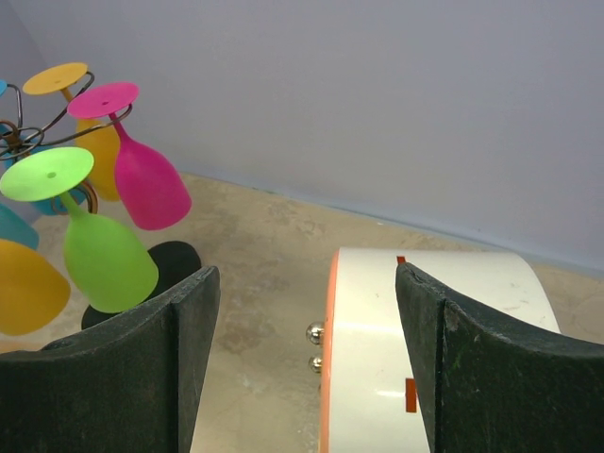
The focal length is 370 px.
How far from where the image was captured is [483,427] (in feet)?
0.254

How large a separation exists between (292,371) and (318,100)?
412 mm

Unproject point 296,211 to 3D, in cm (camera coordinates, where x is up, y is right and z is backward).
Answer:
(3.8, -2.3, -72.6)

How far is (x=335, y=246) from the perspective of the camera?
65.7 cm

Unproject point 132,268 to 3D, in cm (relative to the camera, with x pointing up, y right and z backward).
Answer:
(-4.1, -19.3, -40.5)

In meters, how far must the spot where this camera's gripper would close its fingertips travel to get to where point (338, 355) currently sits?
0.139

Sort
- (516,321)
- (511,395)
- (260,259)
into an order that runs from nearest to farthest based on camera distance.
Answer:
(511,395) < (516,321) < (260,259)

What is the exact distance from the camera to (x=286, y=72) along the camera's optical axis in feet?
1.894

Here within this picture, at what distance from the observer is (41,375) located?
0.169ft

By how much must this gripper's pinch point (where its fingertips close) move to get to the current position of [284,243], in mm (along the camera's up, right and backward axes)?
(-5, -42, -526)

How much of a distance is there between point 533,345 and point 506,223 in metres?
0.604

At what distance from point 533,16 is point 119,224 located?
50.6cm

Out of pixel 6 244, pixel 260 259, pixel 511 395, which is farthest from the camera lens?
pixel 260 259

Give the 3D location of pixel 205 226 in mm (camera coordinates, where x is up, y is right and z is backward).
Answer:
(9, -203, -729)

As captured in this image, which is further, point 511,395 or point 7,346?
point 7,346

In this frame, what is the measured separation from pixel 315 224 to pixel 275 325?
214mm

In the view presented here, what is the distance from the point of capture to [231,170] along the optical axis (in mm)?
801

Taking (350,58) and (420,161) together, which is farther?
(420,161)

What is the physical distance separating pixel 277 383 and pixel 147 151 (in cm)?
34.8

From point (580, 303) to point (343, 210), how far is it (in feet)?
1.320

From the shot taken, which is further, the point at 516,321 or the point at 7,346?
the point at 7,346

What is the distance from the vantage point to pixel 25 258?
0.382 metres

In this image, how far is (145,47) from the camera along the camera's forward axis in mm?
661

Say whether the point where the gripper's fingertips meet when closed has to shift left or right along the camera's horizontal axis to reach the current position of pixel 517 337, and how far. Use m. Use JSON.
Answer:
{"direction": "right", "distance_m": 0.044}

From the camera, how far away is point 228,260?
0.665 m

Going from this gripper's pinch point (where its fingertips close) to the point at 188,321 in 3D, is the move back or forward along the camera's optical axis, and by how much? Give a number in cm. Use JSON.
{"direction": "back", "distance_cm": 3.9}

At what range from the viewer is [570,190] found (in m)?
0.515
